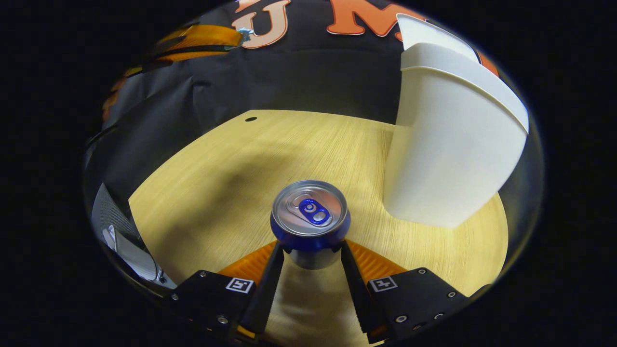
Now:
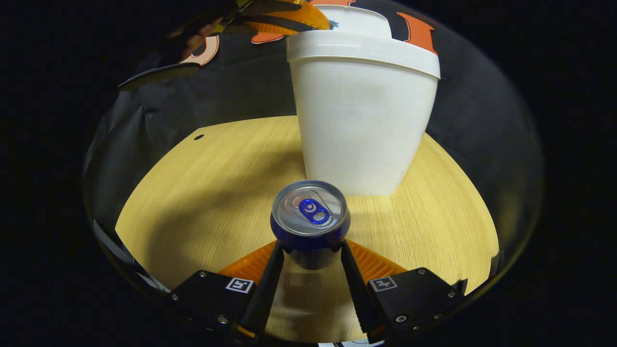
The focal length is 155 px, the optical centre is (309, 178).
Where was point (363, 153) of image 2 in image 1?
[452, 184]
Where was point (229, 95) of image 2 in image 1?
[293, 82]
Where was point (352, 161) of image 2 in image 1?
[439, 189]
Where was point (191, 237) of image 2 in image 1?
[222, 233]
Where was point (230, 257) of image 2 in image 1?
hidden
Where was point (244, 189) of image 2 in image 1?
hidden
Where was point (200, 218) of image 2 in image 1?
[239, 212]
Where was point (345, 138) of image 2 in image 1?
[445, 164]
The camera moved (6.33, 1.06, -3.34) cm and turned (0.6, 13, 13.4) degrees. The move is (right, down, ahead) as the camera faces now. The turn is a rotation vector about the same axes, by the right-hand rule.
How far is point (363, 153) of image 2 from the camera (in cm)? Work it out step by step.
Match in image 1: (452, 184)
Lens distortion: too large to triangulate
Estimated depth ≈ 18.8 cm
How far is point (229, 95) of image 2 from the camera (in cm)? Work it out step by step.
Match in image 1: (293, 82)
Lens distortion: too large to triangulate
Estimated depth ≈ 48.5 cm
